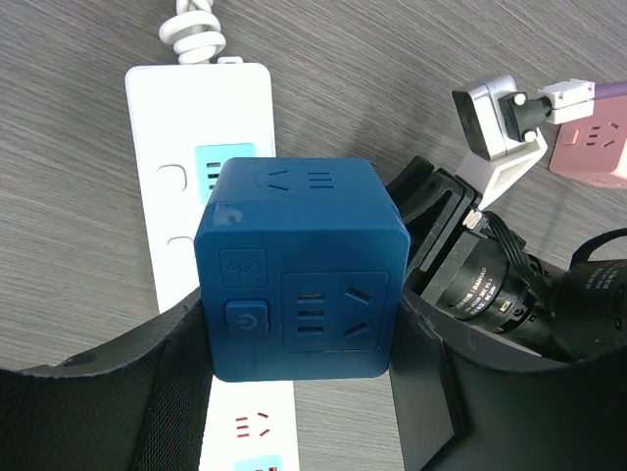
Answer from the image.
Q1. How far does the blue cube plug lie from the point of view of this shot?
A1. 10.1 cm

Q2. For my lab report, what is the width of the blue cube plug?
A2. 5.7 cm

